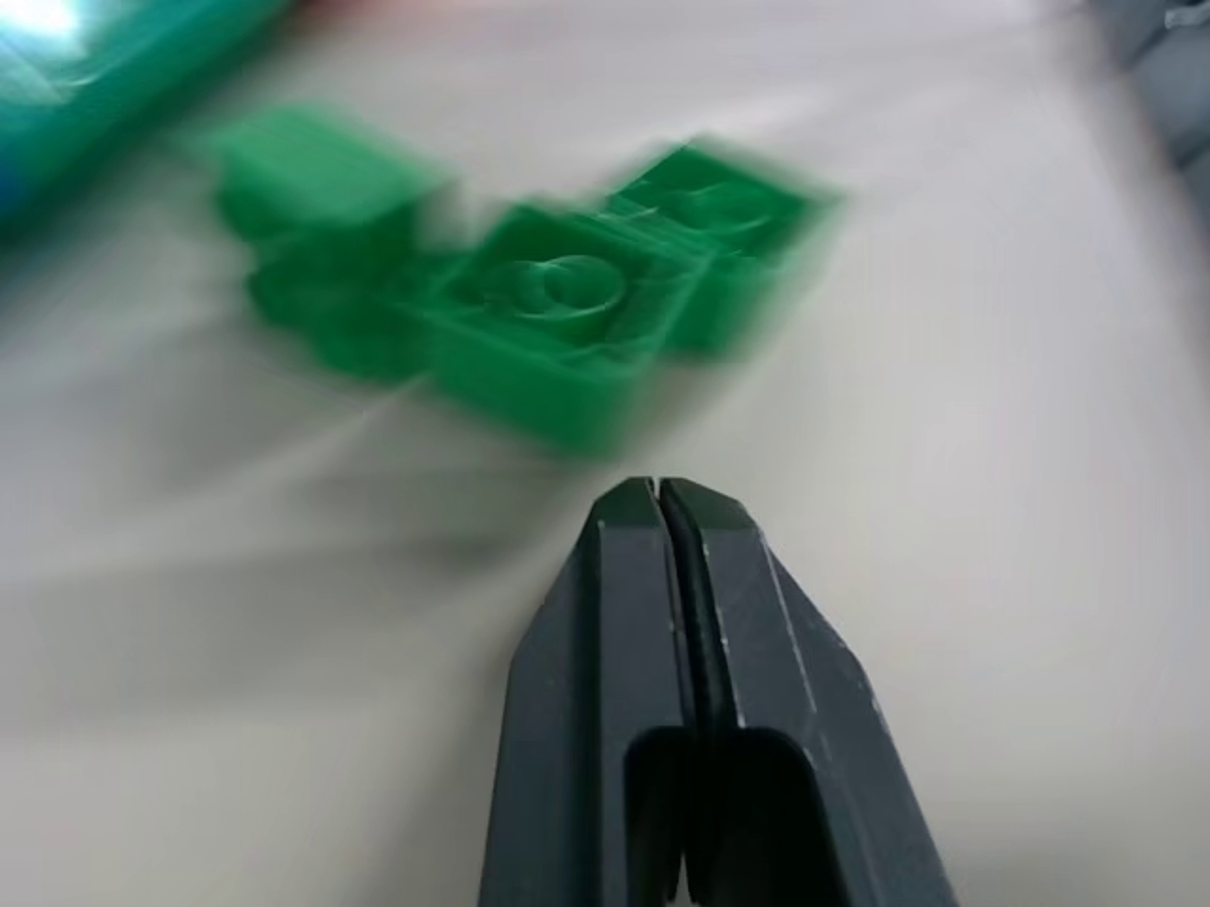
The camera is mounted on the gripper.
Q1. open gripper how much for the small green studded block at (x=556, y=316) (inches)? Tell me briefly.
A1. I'd estimate 1.3 inches.

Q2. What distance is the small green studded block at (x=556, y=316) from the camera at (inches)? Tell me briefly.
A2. It's 4.1 inches away.

